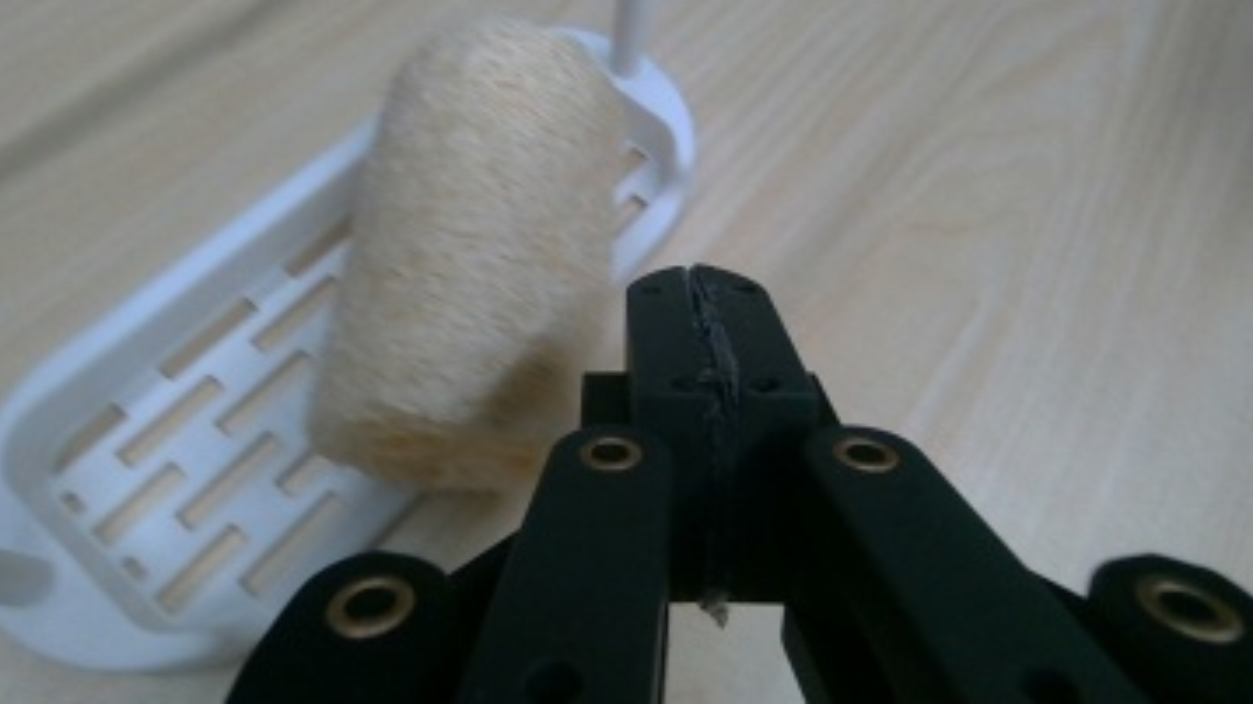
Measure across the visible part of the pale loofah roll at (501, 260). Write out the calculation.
True size ~ 4.5 cm
Edges: (355, 228), (608, 284)
Size in pixels = sqrt((608 - 355)**2 + (284 - 228)**2) = 259 px
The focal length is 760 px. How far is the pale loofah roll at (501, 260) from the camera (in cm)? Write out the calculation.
Depth = focal length * true size / size in pixels = 760 * 4.5 / 259 = 13.2 cm
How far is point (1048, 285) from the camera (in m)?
0.194
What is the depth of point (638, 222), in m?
0.181
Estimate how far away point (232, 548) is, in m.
0.142
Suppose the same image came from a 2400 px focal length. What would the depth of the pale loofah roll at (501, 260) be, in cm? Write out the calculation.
Depth = focal length * true size / size in pixels = 2400 * 4.5 / 259 = 41.7 cm
